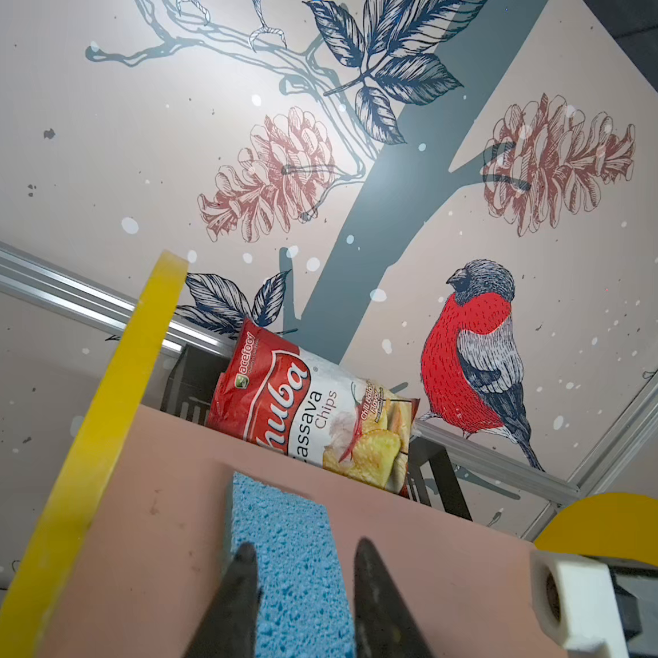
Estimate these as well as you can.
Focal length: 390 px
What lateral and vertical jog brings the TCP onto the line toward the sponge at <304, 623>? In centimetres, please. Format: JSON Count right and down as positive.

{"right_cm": 0.2, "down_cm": 12.1}

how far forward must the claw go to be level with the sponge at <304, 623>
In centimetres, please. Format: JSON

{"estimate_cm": 5.2}

